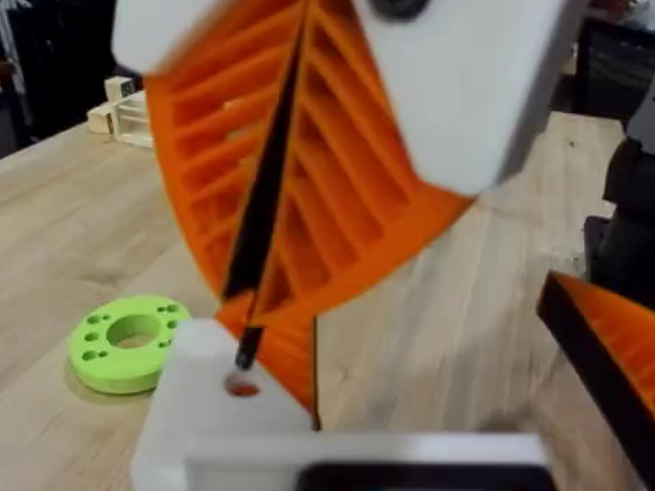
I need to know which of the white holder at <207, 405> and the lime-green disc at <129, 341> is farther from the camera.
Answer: The lime-green disc
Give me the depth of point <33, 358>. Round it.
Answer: 37 centimetres
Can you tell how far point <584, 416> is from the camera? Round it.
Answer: 35 centimetres
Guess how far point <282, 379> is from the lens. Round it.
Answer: 17 centimetres
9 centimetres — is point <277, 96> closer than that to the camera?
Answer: No
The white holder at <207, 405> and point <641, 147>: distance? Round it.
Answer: 43 centimetres
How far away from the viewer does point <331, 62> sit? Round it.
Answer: 11 centimetres
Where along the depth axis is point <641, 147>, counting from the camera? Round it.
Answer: 42 centimetres
